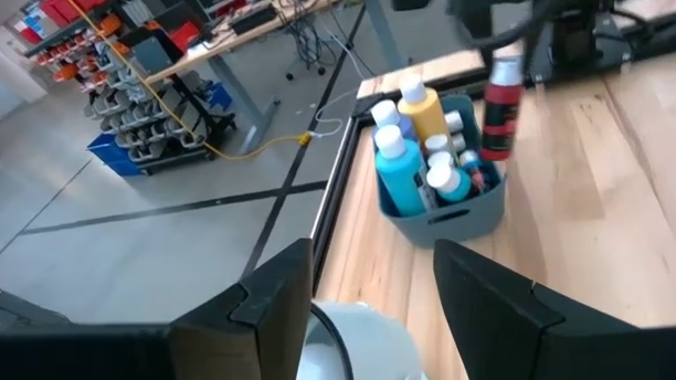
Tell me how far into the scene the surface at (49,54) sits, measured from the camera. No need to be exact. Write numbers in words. two hundred sixty-four centimetres
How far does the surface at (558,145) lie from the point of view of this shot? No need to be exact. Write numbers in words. forty-seven centimetres
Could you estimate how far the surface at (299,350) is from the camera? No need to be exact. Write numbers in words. nine centimetres
